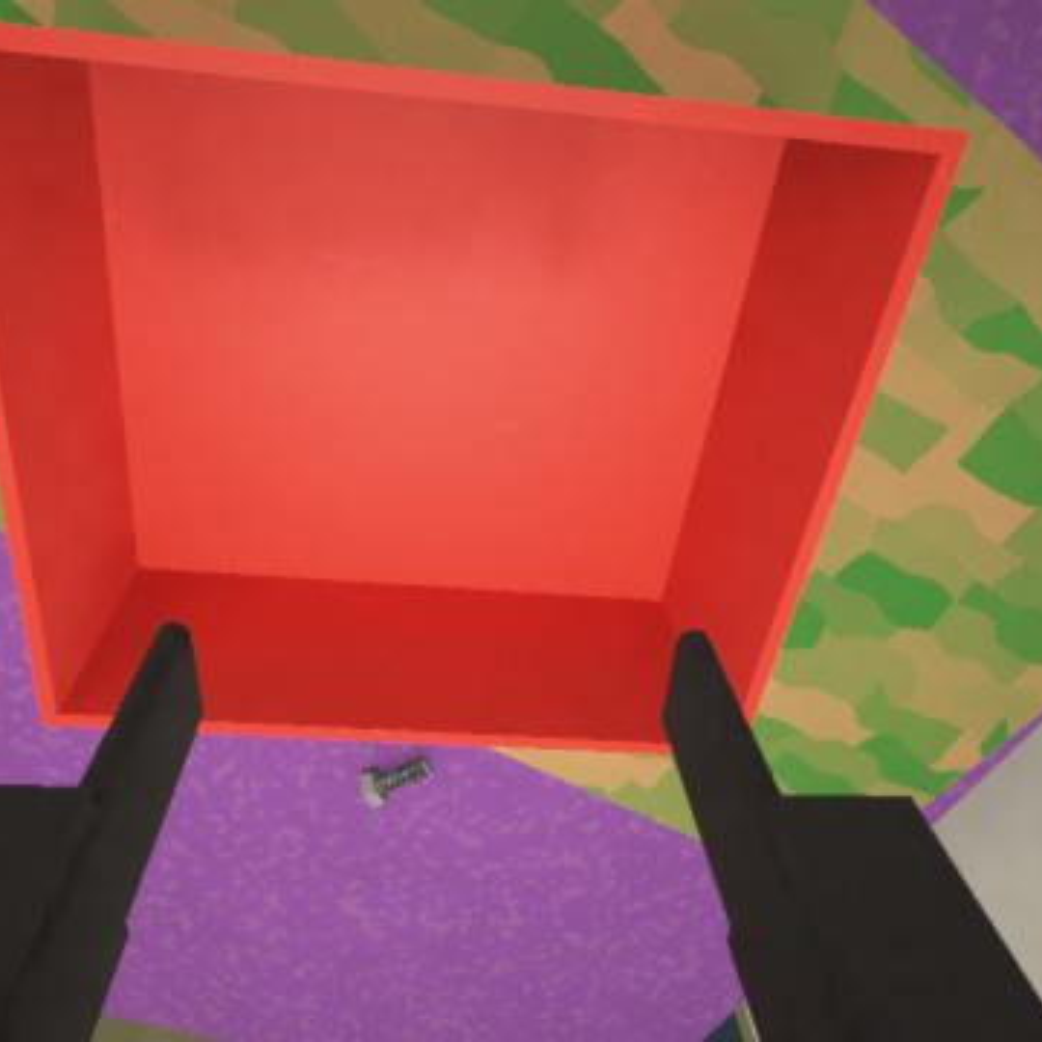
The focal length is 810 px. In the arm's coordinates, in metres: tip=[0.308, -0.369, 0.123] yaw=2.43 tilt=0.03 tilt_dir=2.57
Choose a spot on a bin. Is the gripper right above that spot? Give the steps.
Bin: at (409, 374)
Where the gripper would land: (423, 329)
Gap right in the image ≈ -0.005 m
Gap up in the image ≈ -0.017 m
Image right, in the arm's axes = (cos(yaw), sin(yaw)) = (cos(2.43), sin(2.43)) = (-0.757, 0.653)
Image up, in the arm's axes = (-sin(yaw), cos(yaw)) = (-0.653, -0.757)
Move = gap right × image right + gap up × image up = -0.005 × (-0.757, 0.653) + (-0.017) × (-0.653, -0.757) = (0.015, 0.010) m
Goal = tip + move = (0.308, -0.369) + (0.015, 0.010) = (0.323, -0.359) m
Distance to move = √(0.015² + 0.010²) = 0.018 m
Lined up (within 0.02 m)? 0.018 < 0.02, so yes
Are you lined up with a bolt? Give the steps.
Bolt: at (392, 777)
Where the gripper would land: (423, 329)
Gap right in the image ≈ -0.014 m
Gap up in the image ≈ -0.207 m
Image right, in the arm's axes = (cos(yaw), sin(yaw)) = (cos(2.43), sin(2.43)) = (-0.757, 0.653)
Image up, in the arm's axes = (-sin(yaw), cos(yaw)) = (-0.653, -0.757)
Move = gap right × image right + gap up × image up = -0.014 × (-0.757, 0.653) + (-0.207) × (-0.653, -0.757) = (0.146, 0.148) m
Goal = tip + move = (0.308, -0.369) + (0.146, 0.148) = (0.454, -0.221) m
Distance to move = √(0.146² + 0.148²) = 0.208 m
Lined up (within 0.02 m)? 0.208 ≥ 0.02, so no
